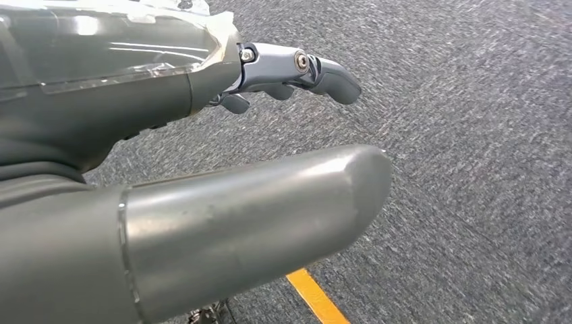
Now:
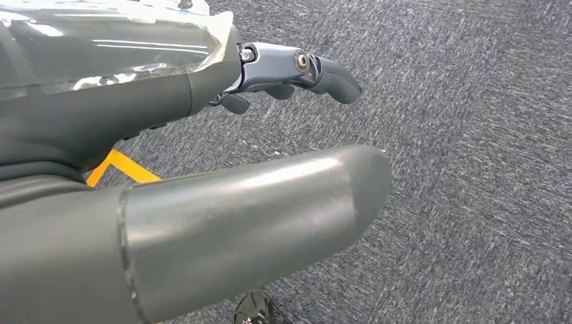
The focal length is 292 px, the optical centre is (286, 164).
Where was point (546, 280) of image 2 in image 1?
out of view
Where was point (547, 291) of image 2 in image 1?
out of view
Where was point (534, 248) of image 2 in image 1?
out of view
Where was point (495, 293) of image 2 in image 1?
out of view
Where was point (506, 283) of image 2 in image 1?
out of view
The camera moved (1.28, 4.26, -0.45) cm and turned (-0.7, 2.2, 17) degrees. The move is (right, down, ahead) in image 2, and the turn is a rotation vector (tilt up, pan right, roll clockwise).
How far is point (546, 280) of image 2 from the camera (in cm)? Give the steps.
In image 1: out of view, so can't triangulate
Depth ~ 49.4 cm
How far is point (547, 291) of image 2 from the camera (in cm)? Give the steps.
In image 1: out of view, so can't triangulate
Depth ~ 49.0 cm
